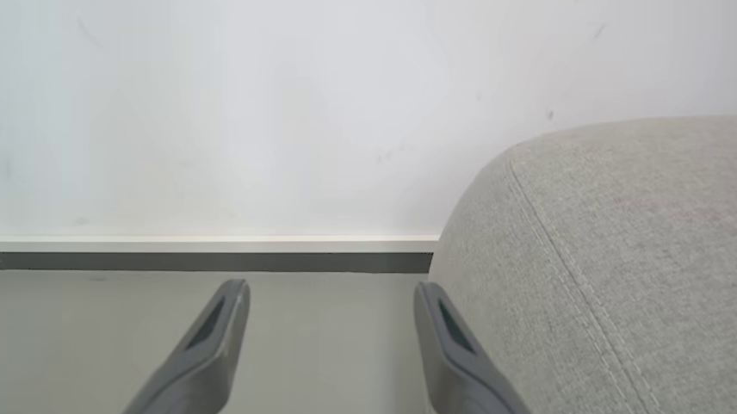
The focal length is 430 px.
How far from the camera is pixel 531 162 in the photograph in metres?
0.29

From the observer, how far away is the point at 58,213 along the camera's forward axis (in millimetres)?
628

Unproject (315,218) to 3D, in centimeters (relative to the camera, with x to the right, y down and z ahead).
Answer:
(-8.4, 1.7, 63.1)

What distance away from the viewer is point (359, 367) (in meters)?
0.53

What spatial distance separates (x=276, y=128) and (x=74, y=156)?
11.94 inches

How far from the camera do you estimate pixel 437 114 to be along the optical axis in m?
0.55

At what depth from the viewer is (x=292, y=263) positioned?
2.205ft

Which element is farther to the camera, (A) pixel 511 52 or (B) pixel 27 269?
(B) pixel 27 269

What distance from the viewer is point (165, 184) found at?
602mm

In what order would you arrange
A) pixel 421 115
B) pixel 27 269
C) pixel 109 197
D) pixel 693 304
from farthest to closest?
pixel 27 269, pixel 109 197, pixel 421 115, pixel 693 304

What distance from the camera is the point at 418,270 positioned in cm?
67.0

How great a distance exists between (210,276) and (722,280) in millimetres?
655

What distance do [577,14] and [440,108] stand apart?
0.17 metres

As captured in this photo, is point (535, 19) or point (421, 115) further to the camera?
point (421, 115)

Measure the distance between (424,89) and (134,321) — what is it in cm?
52.7

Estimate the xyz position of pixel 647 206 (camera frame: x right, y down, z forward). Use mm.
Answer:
(132, 0, 210)

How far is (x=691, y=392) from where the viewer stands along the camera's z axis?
0.437ft

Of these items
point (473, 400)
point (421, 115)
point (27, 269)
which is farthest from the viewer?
point (27, 269)

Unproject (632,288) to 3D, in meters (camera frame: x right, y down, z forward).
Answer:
(0.107, 0.034, 0.175)

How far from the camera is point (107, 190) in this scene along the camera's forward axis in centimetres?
60.6

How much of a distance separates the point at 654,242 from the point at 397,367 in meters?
0.40

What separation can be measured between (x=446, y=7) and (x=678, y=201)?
0.36m

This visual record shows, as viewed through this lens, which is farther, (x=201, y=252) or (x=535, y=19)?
(x=201, y=252)
